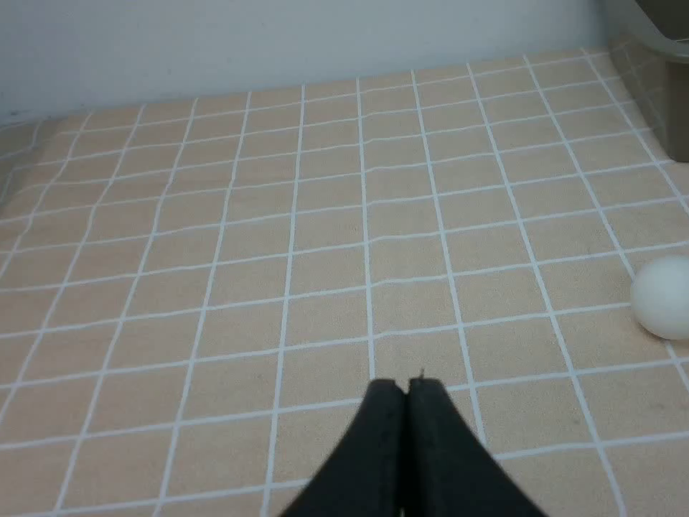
Q1. Does the surface at (144, 319) lie beyond 26 in of the camera? Yes or no?
A1. no

Q2. How far does the camera sit from the surface at (214, 492), in inches?
A2. 11.3 in

Q3. Find the depth of the surface at (647, 268). Measure in inches.
A3. 11.8 in

